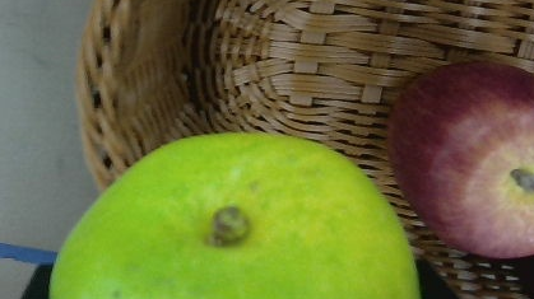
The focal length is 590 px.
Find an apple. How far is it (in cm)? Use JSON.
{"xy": [241, 252], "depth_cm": 12.6}
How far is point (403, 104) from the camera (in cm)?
26.3
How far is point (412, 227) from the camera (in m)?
0.298
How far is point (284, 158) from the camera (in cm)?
14.7
